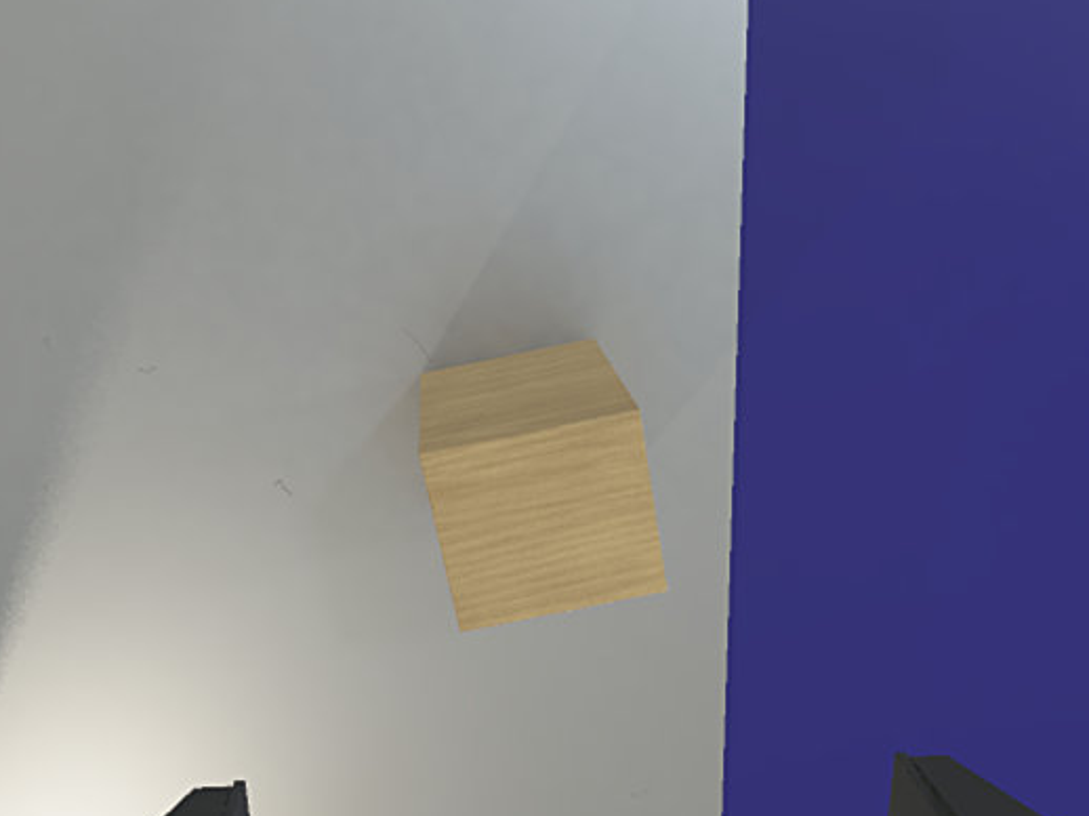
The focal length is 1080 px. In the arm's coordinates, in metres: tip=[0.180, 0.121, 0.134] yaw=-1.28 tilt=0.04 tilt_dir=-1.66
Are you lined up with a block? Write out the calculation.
Block: pixel (539, 484)
Where the gripper would land: (519, 548)
Error right in the image ≈ 0.004 m
Error up in the image ≈ 0.013 m
Image right, in the arm's axes = (cos(yaw), sin(yaw)) = (cos(-1.28), sin(-1.28)) = (0.287, -0.958)
Image up, in the arm's axes = (-sin(yaw), cos(yaw)) = (0.958, 0.287)
Move = error right × image right + error up × image up = 0.004 × (0.287, -0.958) + 0.013 × (0.958, 0.287) = (0.014, 0.000) m
Target = tip + move = (0.180, 0.121) + (0.014, 0.000) = (0.194, 0.121) m
Distance to move = √(0.014² + 0.000²) = 0.014 m
Lined up (within 0.02 m)? 0.014 < 0.02, so yes
